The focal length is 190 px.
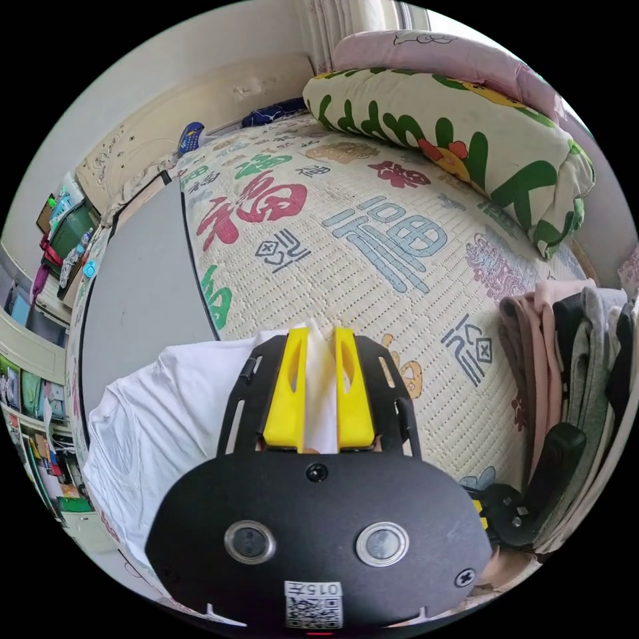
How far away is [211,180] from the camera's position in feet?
1.894

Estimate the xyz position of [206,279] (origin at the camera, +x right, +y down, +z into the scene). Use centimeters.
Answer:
(-24.5, -9.6, 34.1)

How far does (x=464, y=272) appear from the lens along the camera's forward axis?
297 mm

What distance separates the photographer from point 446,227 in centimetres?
34.5

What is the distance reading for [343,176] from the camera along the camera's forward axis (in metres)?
0.453

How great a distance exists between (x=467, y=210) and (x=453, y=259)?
0.250 m

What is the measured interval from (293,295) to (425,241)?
0.953 ft

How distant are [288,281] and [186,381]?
0.804ft

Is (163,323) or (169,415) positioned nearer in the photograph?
(169,415)

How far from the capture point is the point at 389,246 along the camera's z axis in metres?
0.329

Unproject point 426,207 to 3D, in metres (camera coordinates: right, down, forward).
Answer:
(0.266, -0.301, 0.375)

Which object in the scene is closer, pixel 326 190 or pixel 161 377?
pixel 161 377

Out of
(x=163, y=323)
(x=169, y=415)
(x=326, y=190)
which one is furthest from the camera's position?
(x=326, y=190)

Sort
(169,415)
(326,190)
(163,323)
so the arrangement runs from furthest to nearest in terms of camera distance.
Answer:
(326,190)
(163,323)
(169,415)

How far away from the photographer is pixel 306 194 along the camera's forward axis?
42.1cm

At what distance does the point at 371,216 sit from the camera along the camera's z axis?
1.203ft

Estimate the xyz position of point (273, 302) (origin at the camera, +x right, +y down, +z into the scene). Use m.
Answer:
(-0.083, -0.039, 0.306)

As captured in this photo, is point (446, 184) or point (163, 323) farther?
point (446, 184)

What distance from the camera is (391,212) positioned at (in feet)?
1.215

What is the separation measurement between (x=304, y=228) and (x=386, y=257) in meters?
0.181

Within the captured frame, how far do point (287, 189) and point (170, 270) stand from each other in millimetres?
383

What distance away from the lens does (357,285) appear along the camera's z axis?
0.989 feet

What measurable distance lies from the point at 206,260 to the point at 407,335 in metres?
0.437
